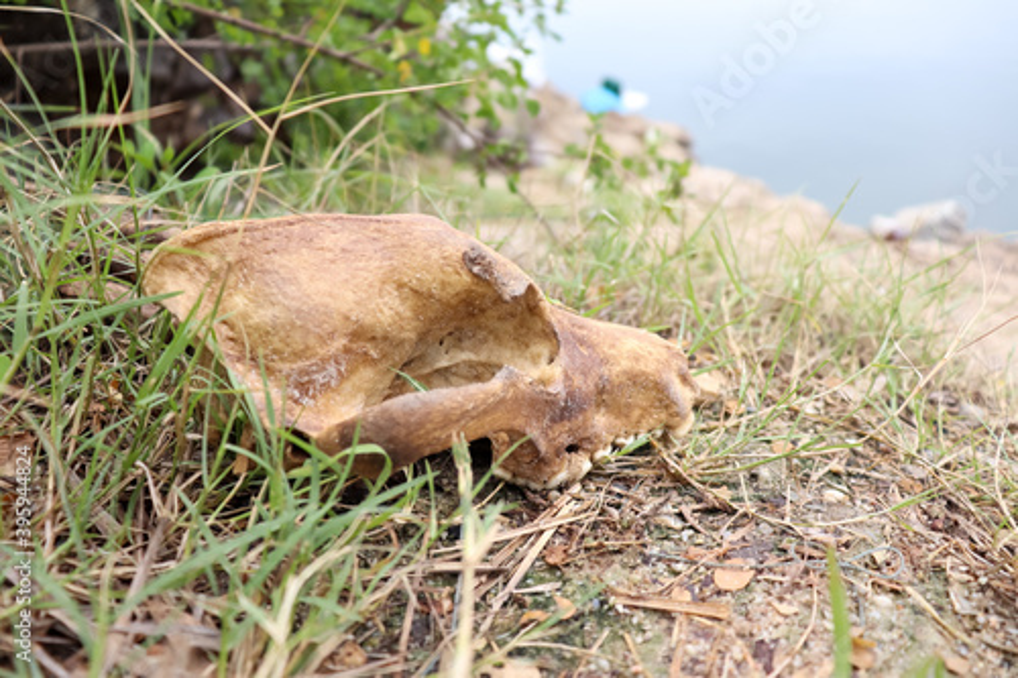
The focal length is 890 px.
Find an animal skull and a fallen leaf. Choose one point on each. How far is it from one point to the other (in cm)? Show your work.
Animal skull: pixel (422, 330), depth ≈ 28.5 cm
Fallen leaf: pixel (674, 605), depth ≈ 26.2 cm
Gap in the image plane ≈ 11.2 cm
Depth gap = 28.5 - 26.2 = 2.3 cm
Total distance = √(gap in the image plane² + depth gap²) = √(11.2² + 2.3²) = 11.4 cm
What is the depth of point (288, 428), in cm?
24.9
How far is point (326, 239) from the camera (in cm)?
27.6
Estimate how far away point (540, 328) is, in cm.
29.9
